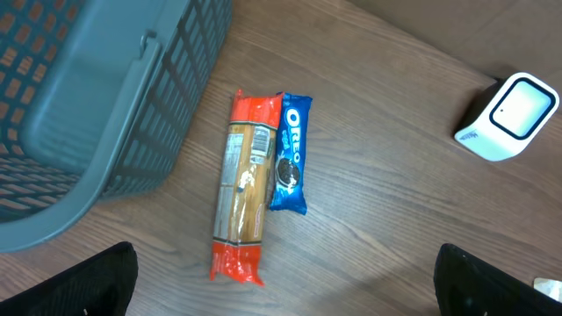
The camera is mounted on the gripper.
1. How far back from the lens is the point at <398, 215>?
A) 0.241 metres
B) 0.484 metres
B
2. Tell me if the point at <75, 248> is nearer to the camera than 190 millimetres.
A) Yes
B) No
B
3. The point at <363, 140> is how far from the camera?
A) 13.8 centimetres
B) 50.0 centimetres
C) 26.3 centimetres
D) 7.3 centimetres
B
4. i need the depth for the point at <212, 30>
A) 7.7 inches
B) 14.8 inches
B
